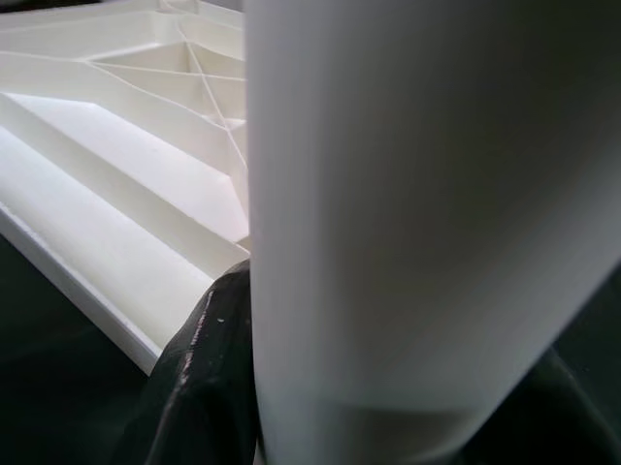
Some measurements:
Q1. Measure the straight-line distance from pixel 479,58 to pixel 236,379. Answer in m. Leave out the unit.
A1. 0.052

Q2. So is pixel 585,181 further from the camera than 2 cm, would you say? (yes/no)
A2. Yes.

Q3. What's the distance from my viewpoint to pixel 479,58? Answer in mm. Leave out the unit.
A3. 41

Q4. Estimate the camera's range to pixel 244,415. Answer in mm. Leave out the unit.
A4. 58

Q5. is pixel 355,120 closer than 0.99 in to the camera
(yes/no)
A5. No.

